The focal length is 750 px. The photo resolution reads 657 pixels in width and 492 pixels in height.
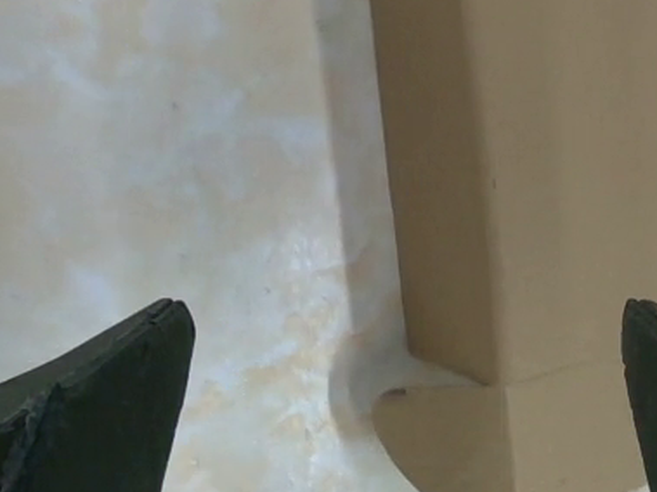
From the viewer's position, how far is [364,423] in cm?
30.0

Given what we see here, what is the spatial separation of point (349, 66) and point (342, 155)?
0.034m

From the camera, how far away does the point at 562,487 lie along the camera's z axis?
10.41 inches

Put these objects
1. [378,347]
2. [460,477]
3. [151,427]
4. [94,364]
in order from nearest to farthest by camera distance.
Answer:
[94,364], [151,427], [460,477], [378,347]

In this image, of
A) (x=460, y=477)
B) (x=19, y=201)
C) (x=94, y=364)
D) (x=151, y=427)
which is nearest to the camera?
(x=94, y=364)

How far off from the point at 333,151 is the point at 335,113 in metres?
0.014

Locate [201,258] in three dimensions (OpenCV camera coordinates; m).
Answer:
(-0.044, 0.004, 0.269)

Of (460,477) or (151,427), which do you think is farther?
(460,477)

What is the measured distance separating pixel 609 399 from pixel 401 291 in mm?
90

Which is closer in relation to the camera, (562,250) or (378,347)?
(562,250)

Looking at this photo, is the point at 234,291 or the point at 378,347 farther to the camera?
the point at 378,347

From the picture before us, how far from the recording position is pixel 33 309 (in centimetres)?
24.8

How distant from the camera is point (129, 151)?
0.839ft

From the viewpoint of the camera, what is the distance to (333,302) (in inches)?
11.47

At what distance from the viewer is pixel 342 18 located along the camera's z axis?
284mm

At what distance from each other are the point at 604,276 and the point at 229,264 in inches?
5.34

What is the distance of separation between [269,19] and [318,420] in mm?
151

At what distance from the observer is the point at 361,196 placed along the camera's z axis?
29.3 centimetres

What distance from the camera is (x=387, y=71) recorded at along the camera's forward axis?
11.22 inches

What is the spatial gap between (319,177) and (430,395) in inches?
3.56

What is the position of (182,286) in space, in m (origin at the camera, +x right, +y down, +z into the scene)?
(-0.050, 0.014, 0.266)

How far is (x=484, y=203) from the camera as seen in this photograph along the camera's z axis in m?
0.245

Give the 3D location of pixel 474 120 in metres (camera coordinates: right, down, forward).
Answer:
(0.048, -0.041, 0.241)
